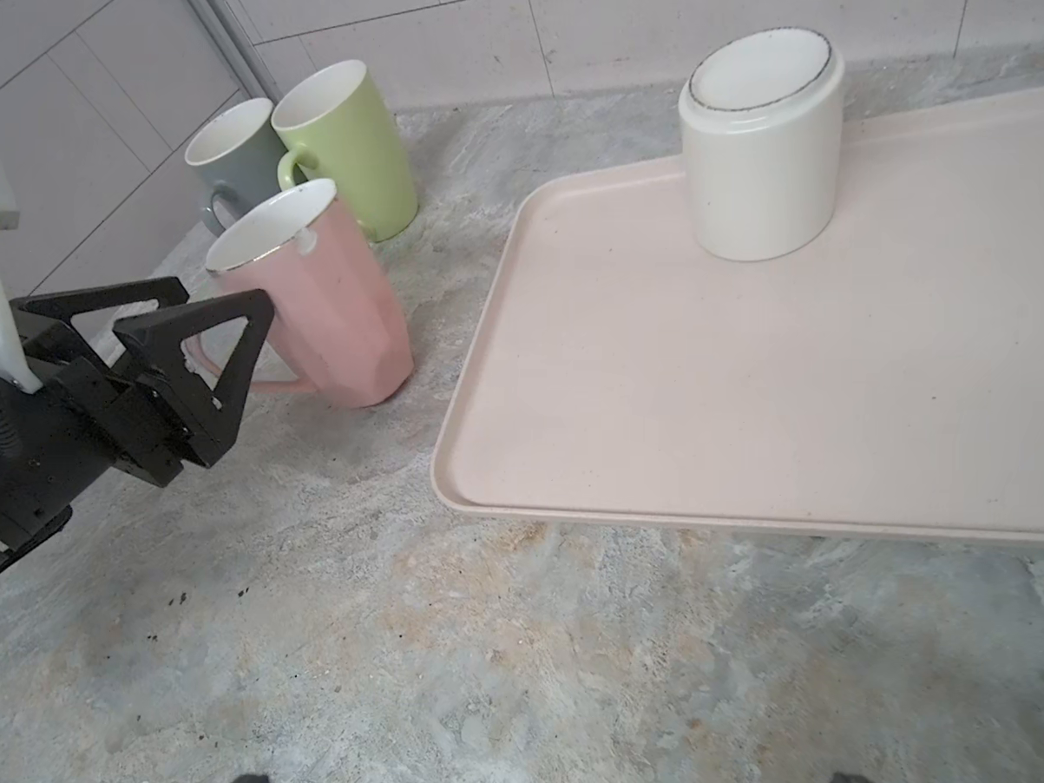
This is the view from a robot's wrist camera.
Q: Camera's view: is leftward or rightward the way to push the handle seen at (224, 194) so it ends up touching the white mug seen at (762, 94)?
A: rightward
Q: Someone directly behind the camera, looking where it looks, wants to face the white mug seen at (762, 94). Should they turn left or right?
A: right
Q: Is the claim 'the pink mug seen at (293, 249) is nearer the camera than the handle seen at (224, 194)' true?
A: yes
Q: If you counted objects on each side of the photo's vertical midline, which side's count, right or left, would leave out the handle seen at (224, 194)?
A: right
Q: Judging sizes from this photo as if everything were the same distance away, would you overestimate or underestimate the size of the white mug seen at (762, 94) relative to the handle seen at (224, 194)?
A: overestimate
